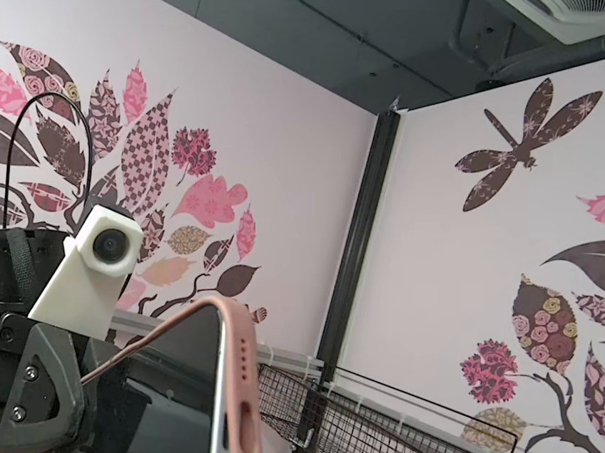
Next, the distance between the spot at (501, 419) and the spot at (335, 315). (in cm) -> 34.2 centimetres.
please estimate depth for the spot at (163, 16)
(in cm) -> 81.2 centimetres.
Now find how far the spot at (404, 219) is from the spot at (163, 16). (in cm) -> 55.4 centimetres.
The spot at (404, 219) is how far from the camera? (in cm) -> 99.1 centimetres.
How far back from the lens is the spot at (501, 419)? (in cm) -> 74.6 centimetres.
